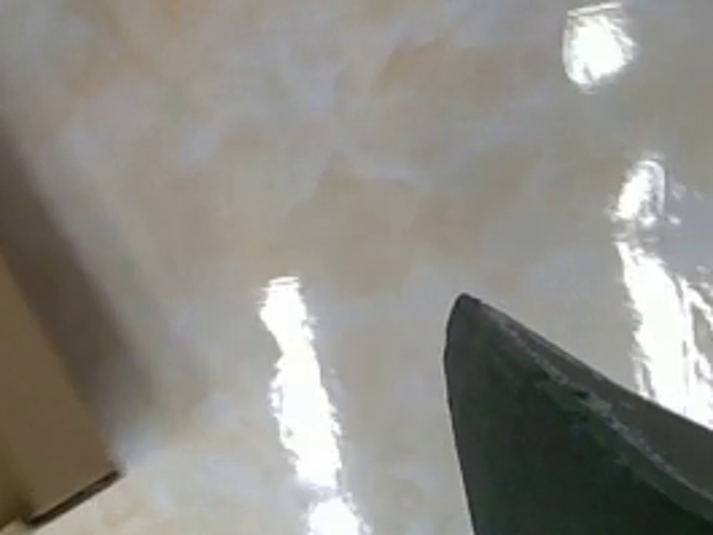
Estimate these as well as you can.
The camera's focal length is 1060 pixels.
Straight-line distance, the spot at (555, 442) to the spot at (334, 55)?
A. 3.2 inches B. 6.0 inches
B
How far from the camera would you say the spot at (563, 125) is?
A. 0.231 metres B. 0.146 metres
A
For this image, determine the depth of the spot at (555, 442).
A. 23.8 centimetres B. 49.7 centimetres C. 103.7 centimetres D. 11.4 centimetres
D
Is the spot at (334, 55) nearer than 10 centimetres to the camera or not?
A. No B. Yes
A
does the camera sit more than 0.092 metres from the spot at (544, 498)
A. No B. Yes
B
